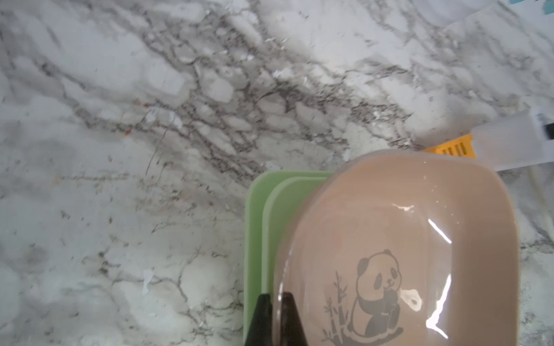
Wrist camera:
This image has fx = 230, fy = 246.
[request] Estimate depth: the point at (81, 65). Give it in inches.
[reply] 6.2 in
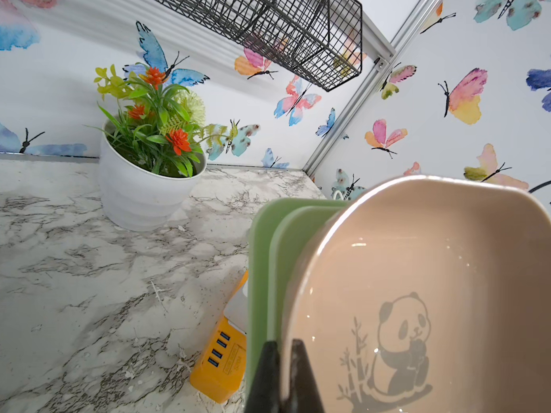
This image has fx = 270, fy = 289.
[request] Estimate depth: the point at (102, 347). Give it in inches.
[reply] 10.7 in
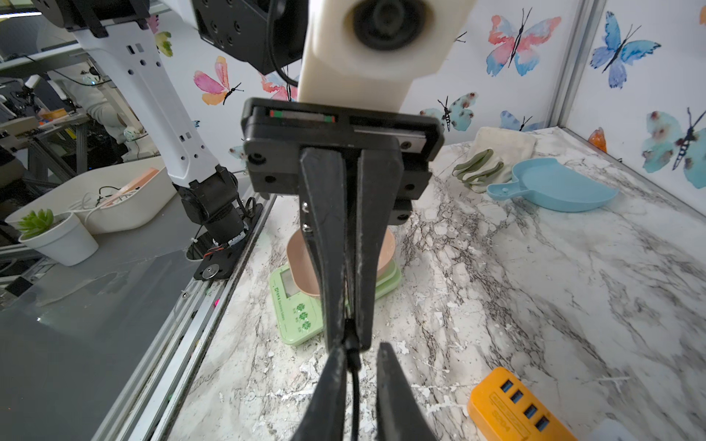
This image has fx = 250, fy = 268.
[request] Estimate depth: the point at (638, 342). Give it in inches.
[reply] 10.0 in
